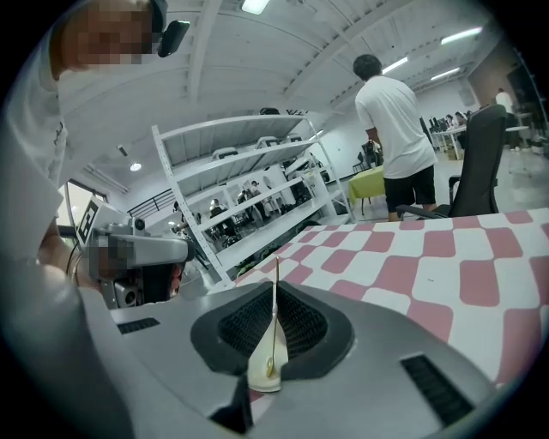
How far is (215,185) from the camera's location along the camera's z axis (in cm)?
152.1

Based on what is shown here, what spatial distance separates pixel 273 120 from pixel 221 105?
1036mm

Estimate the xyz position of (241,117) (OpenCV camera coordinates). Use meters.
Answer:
(-0.354, -1.053, 1.121)

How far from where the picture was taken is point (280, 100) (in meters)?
2.152

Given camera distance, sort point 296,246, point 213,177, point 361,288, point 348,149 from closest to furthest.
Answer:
point 361,288 → point 296,246 → point 213,177 → point 348,149

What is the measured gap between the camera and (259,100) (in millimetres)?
1904

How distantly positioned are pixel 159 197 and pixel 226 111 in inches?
242.36

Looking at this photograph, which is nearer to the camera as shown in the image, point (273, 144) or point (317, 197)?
point (273, 144)

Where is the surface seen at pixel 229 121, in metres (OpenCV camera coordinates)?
(-0.453, -0.964, 1.058)

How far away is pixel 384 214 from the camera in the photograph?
5.558ft

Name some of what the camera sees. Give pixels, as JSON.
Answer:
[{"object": "spoon", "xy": [269, 368]}]

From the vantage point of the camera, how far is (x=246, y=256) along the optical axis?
3.448ft

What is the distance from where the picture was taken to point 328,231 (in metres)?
0.451

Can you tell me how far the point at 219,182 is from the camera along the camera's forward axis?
1.530 metres

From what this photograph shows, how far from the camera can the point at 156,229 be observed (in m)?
5.309

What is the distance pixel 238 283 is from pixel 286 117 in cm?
187.9

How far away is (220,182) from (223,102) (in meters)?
1.399

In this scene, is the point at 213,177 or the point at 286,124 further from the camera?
the point at 286,124
